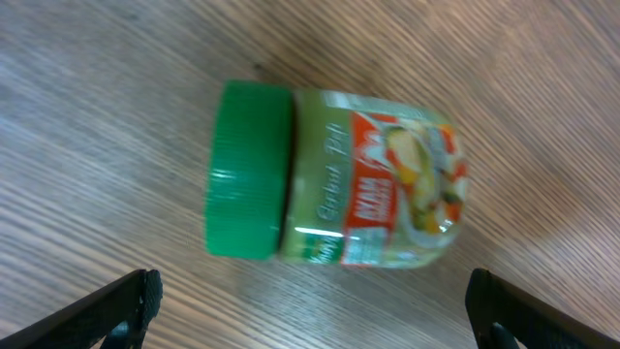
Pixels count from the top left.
The jar @ (339, 169) lies at roughly nine centimetres from the camera.
The span of the jar @ (339, 169) from edge to edge is six centimetres.
The object referred to as the jar @ (339, 169) is roughly eight centimetres long.
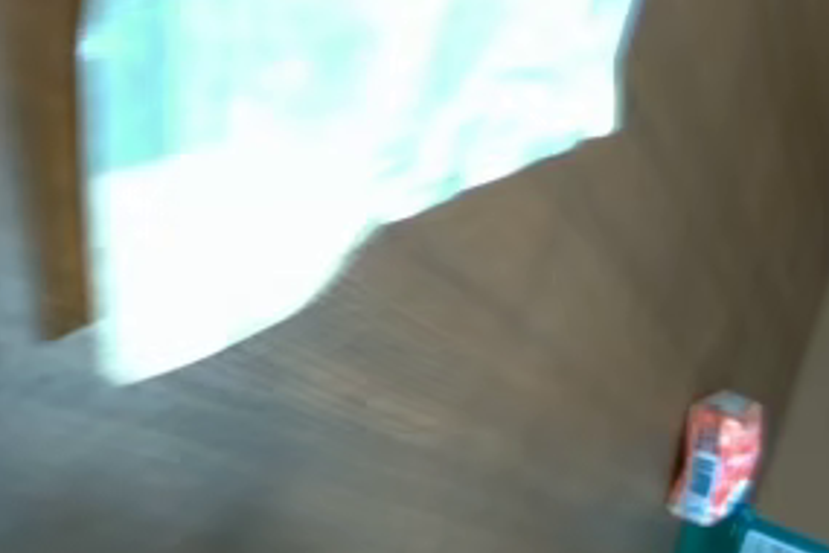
The small crinkly packet @ (711, 487) lies at roughly fifty-five centimetres from the camera.
The object referred to as the small crinkly packet @ (711, 487) is roughly eight centimetres long.
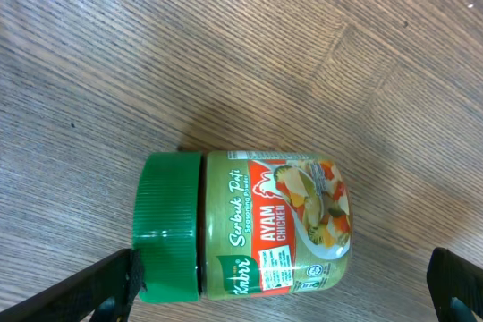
The printed white label @ (276, 256) lies at roughly twelve centimetres from the camera.
